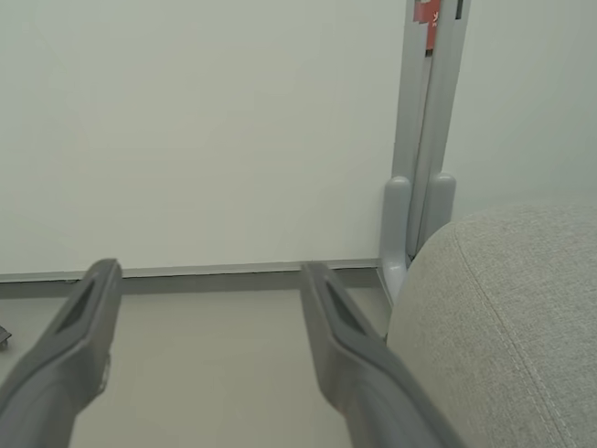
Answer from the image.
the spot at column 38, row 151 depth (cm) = 68.9
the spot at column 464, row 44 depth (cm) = 68.2
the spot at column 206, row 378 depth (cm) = 69.8
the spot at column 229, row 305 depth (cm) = 84.6
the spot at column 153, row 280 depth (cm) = 91.2
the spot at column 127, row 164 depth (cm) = 71.7
